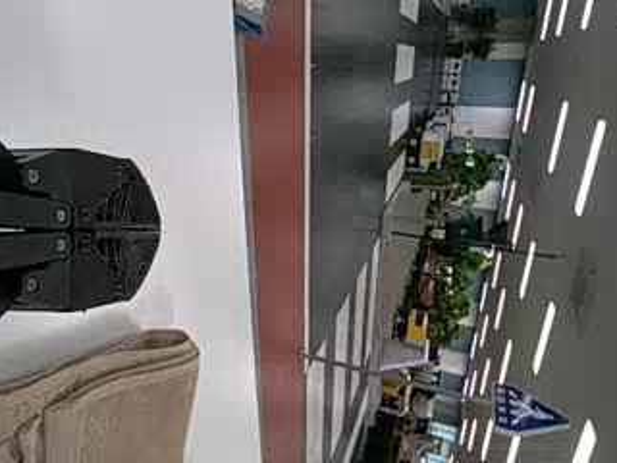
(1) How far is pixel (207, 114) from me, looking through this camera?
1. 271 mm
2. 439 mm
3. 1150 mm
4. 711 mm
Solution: 2
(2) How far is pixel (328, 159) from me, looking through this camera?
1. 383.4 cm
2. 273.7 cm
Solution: 1
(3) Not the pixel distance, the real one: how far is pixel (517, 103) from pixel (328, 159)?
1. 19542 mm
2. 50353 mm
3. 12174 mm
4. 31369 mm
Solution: 3
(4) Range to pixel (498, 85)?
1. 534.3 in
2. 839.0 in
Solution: 1
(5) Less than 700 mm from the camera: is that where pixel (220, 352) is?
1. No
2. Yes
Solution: 2
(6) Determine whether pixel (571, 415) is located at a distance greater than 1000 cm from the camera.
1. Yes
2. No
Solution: 2
